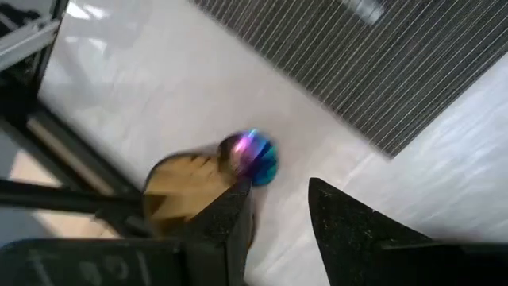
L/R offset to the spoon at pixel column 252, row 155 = left: 1.6 cm
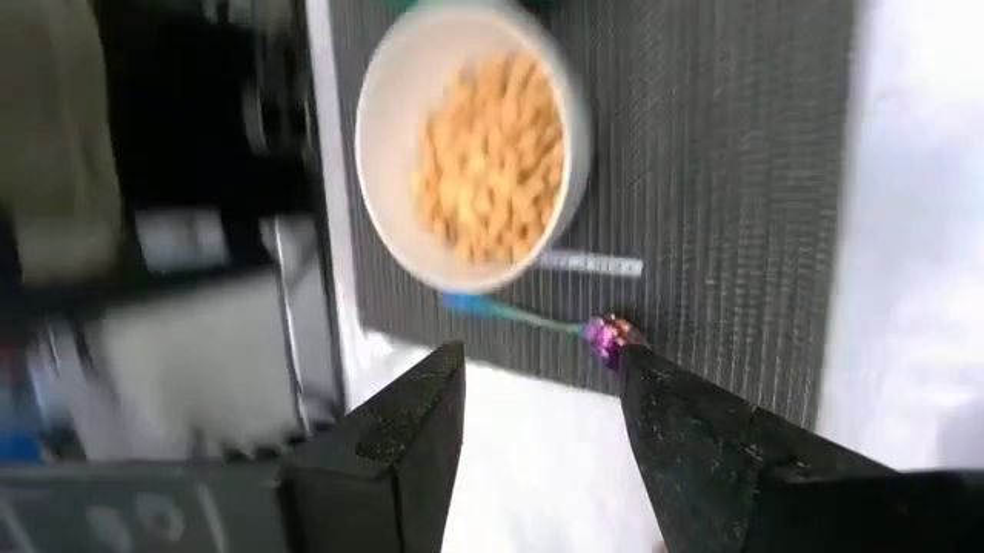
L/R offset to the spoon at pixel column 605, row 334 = right: 5.6 cm
